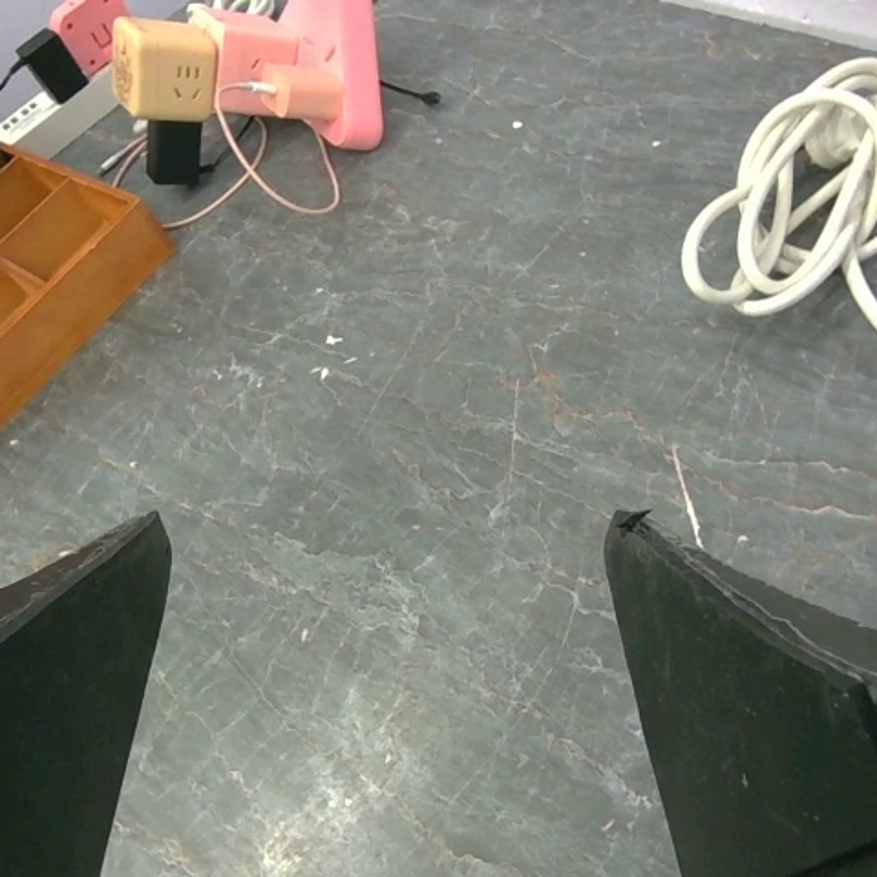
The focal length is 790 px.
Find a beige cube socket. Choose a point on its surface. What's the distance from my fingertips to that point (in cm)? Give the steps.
Where the fingertips would meet: pixel (386, 530), depth ≈ 15.0 cm
Beige cube socket: pixel (163, 50), depth ≈ 53.0 cm
Ahead = object depth - fingertip depth = 53.0 - 15.0 = 38.0 cm
Right of the fingertips ≈ -15.4 cm
Down from the fingertips ≈ -28.0 cm
Total distance = √(ahead² + right² + down²) = √(38.0² + (-15.4)² + (-28.0)²) = 49.7 cm
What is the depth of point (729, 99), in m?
0.48
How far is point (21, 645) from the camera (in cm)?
9.0
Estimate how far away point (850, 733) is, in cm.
7.0
